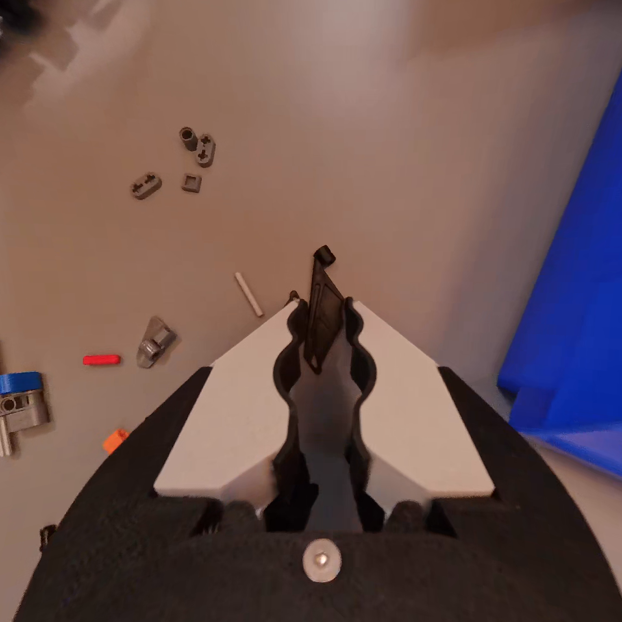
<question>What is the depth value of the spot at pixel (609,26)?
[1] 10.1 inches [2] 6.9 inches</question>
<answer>[2]</answer>
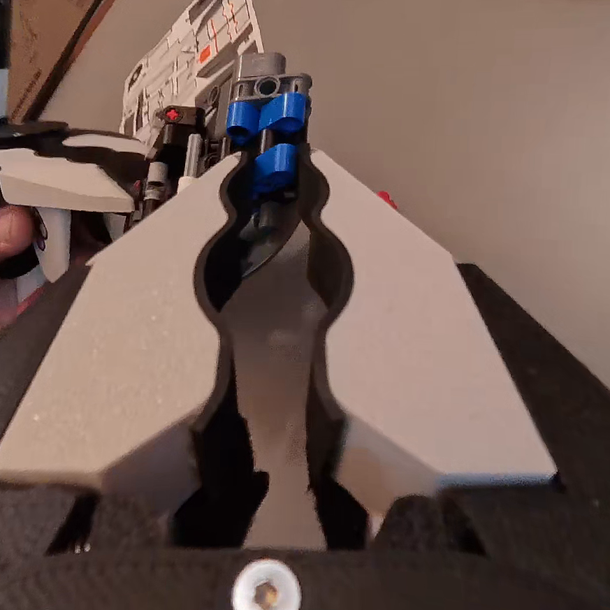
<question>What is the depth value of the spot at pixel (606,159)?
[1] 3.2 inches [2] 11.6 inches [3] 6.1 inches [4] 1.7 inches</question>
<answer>[3]</answer>
